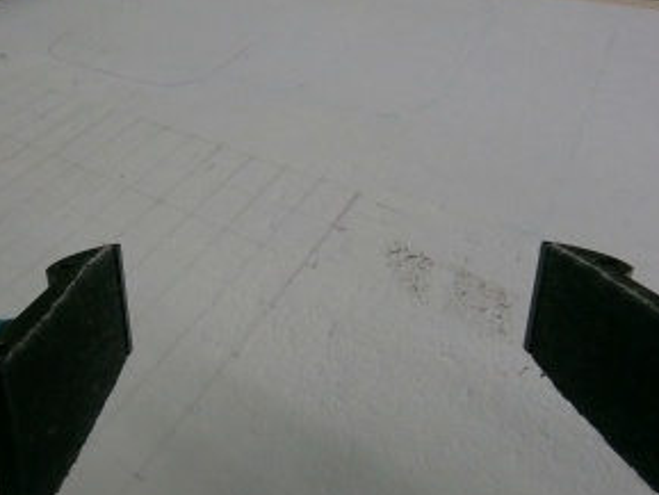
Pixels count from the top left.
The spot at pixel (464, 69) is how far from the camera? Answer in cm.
30.3 centimeters

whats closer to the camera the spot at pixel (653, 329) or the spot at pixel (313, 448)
The spot at pixel (653, 329)

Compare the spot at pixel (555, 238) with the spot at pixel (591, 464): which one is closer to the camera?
The spot at pixel (591, 464)

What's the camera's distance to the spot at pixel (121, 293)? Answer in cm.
9.6 centimeters

